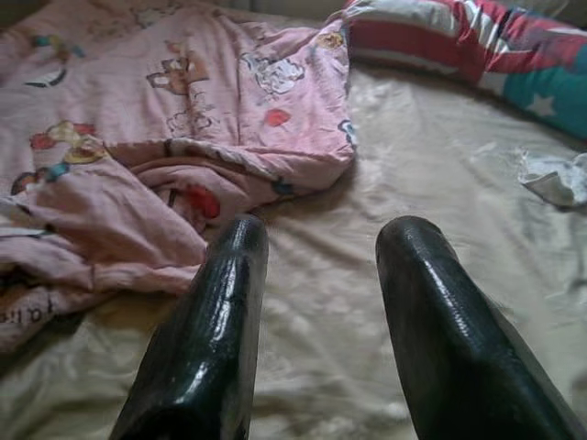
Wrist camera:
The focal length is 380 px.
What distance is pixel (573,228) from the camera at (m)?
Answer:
0.641
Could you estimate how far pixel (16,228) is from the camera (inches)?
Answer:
17.5
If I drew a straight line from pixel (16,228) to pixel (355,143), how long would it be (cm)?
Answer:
54.2
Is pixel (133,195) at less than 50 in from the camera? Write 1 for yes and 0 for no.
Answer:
1
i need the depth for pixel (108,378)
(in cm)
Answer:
38.7
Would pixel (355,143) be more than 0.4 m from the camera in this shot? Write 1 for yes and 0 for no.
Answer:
1
